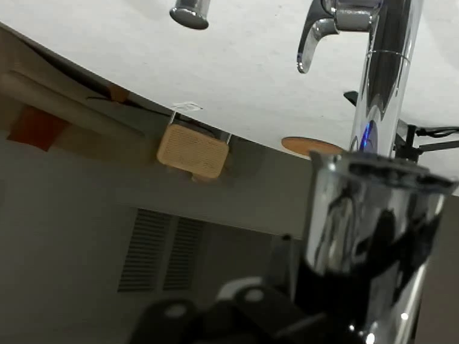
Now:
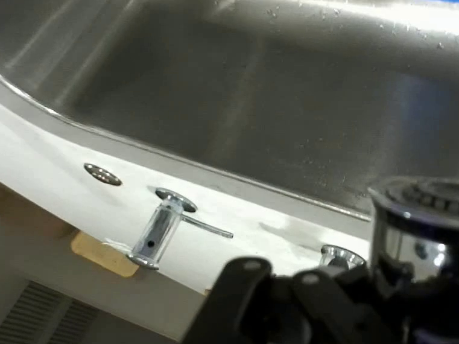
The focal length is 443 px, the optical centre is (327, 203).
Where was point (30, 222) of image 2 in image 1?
[120, 155]
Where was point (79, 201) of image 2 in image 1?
[125, 35]
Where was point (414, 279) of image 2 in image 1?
on the gripper
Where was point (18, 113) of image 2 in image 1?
out of view
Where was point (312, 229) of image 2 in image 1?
out of view
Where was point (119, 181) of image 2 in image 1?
out of view
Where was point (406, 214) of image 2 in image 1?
moved
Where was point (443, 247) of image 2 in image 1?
moved
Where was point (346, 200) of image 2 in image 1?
out of view
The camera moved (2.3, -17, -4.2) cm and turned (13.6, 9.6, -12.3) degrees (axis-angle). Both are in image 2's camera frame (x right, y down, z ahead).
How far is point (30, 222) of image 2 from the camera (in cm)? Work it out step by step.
Match in image 1: (120, 155)
Lens distortion: small
Corrected for the turn = (120, 155) rotated by (-13.6, -9.6, 12.3) degrees = (29, 205)
Shift in y = 205 − 222 = -17 px
Pixels from centre = 205 − 203 = 2 px
Depth = (focal length × move down − pixels from centre × move ahead) ÷ shift = (443 × (-17) − 2 × (-4.2)) ÷ (-17) = (-7531 − (-8.4)) ÷ (-17) = -7522.6 ÷ (-17) = 442.5 cm
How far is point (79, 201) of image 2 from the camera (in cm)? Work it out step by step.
Match in image 1: (125, 35)
Lens distortion: small
Corrected for the turn = (125, 35) rotated by (-13.6, -9.6, 12.3) degrees = (78, 91)
Shift in y = 91 − 201 = -110 px
Pixels from centre = 91 − 203 = -112 px
Depth = (focal length × move down − pixels from centre × move ahead) ÷ shift = (443 × (-17) − (-112) × (-4.2)) ÷ (-110) = (-7531 − 470.4) ÷ (-110) = -8001.4 ÷ (-110) = 72.7 cm
